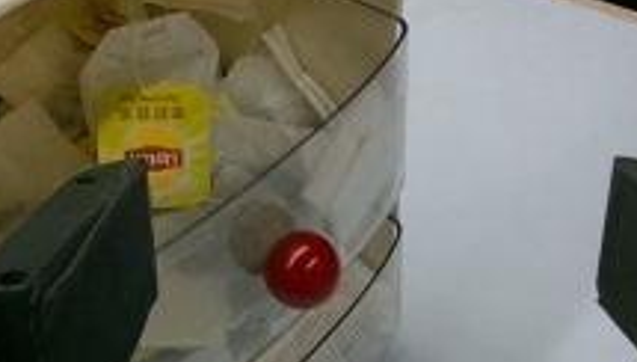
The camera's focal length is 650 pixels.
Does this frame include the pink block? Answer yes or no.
no
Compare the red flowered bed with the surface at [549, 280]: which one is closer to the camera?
This photo doesn't show any red flowered bed.
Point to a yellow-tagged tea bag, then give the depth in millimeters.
[152, 140], 173 millimetres
